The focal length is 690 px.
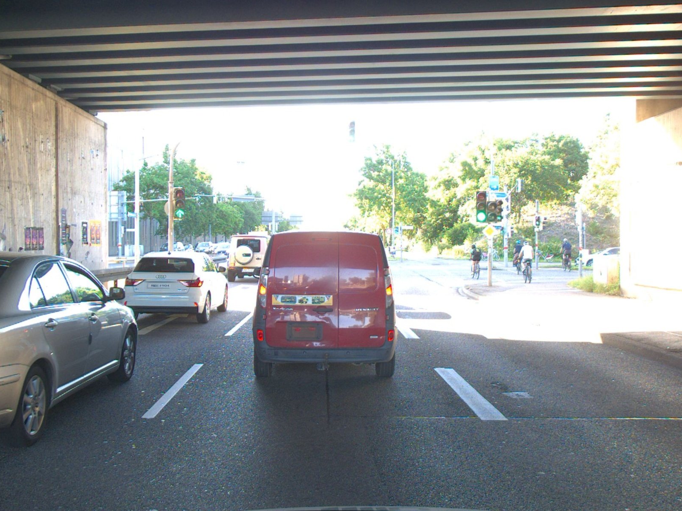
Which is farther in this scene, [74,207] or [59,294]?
[74,207]

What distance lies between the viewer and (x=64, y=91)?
17.6 metres

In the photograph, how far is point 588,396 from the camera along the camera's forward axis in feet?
24.5

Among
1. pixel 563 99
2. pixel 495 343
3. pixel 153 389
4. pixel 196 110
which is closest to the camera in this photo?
pixel 153 389

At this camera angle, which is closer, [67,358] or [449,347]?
[67,358]

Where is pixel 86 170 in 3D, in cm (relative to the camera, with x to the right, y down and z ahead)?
(-672, -214, 1811)

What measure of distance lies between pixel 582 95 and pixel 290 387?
13.4m

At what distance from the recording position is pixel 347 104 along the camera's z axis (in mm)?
18813

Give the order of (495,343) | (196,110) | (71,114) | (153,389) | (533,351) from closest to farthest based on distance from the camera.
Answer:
1. (153,389)
2. (533,351)
3. (495,343)
4. (71,114)
5. (196,110)

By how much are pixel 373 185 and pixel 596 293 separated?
176 ft

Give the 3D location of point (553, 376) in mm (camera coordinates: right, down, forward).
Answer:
(2669, 1452, 8668)

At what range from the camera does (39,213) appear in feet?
49.6

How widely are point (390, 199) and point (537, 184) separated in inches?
615

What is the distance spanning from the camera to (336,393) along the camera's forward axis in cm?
762

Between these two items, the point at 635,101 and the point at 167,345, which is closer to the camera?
the point at 167,345

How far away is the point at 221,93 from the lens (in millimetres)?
17987

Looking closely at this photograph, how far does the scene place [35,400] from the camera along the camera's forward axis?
5390 millimetres

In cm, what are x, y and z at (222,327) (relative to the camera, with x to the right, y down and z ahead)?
(-233, 134, 1355)

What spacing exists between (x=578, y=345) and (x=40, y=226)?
11372mm

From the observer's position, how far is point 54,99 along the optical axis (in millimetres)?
15960

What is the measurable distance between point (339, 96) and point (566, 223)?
56.0 m

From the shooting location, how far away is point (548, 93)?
18029 millimetres

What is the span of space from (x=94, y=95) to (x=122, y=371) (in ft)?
38.8
